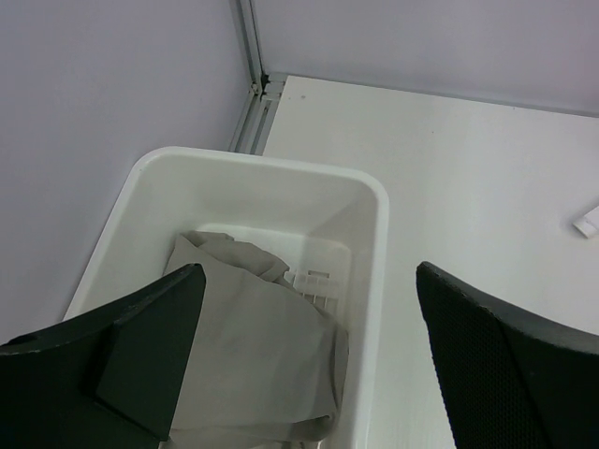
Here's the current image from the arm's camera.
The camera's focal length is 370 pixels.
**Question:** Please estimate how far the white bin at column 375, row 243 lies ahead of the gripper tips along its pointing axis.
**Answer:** 5.1 in.

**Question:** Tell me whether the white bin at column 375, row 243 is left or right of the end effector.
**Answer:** Right.

